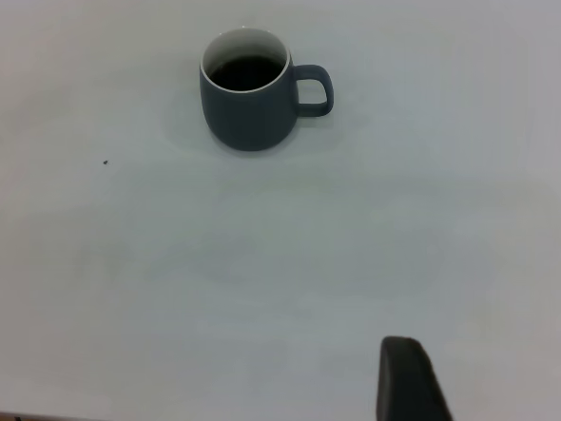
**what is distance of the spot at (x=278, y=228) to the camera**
~52.5 centimeters

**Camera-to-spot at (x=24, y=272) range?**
~50.9 centimeters

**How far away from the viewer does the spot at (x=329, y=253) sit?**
~51.2 centimeters

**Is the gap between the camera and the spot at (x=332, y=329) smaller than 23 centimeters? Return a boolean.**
false

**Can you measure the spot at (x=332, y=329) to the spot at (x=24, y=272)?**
~27.4 centimeters

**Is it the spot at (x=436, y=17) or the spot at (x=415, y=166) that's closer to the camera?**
the spot at (x=415, y=166)

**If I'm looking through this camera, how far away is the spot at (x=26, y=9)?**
~67.3 centimeters

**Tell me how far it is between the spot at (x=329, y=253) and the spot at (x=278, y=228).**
~5.2 centimeters

